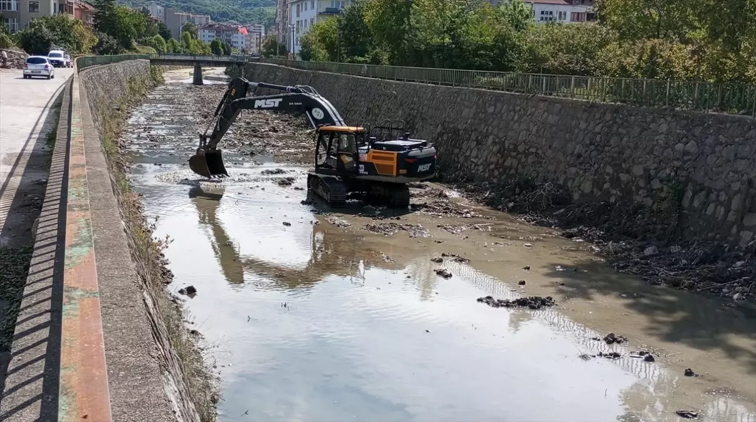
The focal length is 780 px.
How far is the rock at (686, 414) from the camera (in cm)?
799.6
